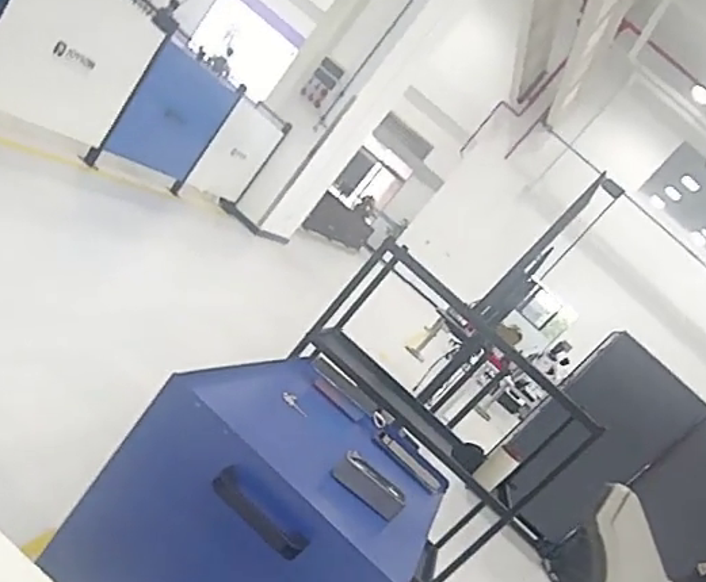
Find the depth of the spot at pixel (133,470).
Depth: 80 cm.
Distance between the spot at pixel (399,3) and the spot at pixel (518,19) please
About 199 cm apart.
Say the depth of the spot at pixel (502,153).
Depth: 757 cm.
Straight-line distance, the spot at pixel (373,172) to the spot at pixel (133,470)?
Around 714 cm.
